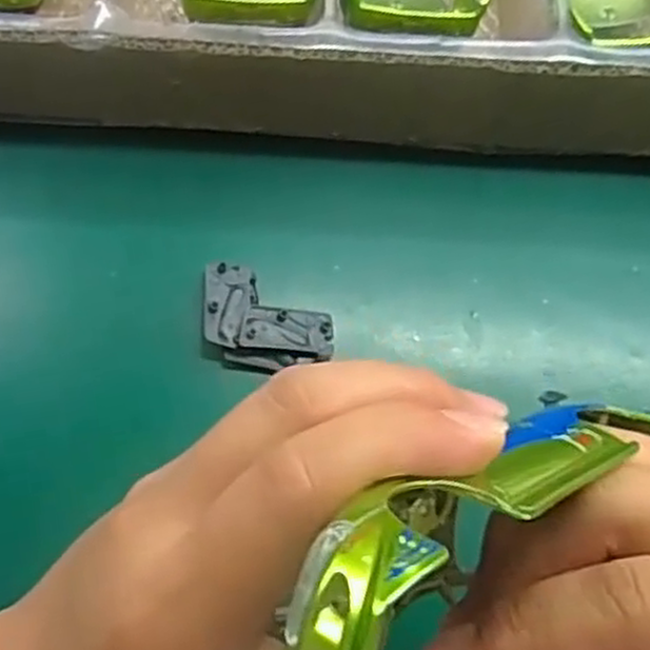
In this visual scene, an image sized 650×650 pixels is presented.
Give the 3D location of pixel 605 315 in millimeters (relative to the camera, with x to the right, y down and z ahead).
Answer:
(99, -4, 308)

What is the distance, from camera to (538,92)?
0.939 feet

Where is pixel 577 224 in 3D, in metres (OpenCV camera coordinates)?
(0.092, -0.038, 0.314)

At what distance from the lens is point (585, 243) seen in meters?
0.31

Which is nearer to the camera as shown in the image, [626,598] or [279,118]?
[626,598]

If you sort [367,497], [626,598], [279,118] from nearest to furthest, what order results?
[367,497] → [626,598] → [279,118]

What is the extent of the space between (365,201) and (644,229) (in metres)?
0.10

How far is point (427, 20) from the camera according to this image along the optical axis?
0.28 meters

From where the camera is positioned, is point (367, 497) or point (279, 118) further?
point (279, 118)

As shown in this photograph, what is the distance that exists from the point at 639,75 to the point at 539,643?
0.20 m

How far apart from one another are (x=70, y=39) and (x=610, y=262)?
21.3 cm

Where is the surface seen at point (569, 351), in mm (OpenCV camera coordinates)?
(85, 8, 302)

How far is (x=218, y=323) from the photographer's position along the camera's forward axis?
0.28 meters

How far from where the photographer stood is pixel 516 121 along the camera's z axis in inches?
11.86

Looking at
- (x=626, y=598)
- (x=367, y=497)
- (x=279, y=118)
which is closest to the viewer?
(x=367, y=497)

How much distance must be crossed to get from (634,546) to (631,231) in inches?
7.30

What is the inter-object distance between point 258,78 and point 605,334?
15.5 centimetres

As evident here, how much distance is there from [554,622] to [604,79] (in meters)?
0.20

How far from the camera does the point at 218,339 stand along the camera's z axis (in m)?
0.28

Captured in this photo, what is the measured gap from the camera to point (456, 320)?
0.30m

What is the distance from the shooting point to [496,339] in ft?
0.98

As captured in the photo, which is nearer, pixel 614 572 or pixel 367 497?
pixel 367 497

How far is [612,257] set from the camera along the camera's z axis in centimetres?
31.5
